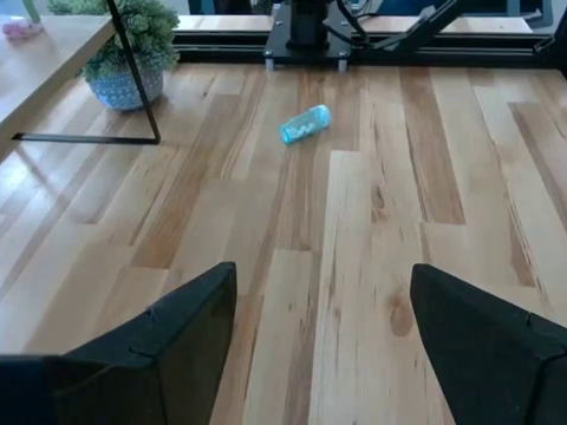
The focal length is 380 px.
depth of the surface at [169, 131]:
48.4 centimeters.
measured depth of the surface at [499, 56]:
53.3 centimeters.
the surface at [265, 181] ↔ the surface at [503, 305] distance:
34.4 centimeters.
the surface at [458, 329] → the surface at [169, 131] length:
46.0 centimeters.
farther from lens, the surface at [341, 145] or the surface at [458, 329]:
The surface at [341, 145].
